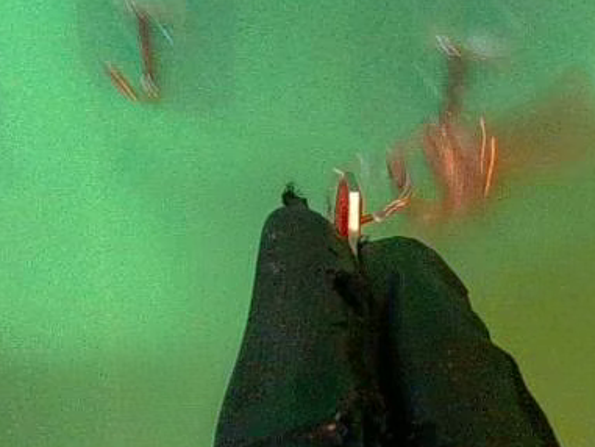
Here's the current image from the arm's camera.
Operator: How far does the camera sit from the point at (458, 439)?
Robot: 2.5 in.
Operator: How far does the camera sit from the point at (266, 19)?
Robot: 6.3 in.
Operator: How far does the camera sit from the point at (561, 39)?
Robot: 5.0 in.
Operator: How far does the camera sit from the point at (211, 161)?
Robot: 7.3 in.
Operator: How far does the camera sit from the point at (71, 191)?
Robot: 8.7 in.
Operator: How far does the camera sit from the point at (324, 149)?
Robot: 6.5 in.
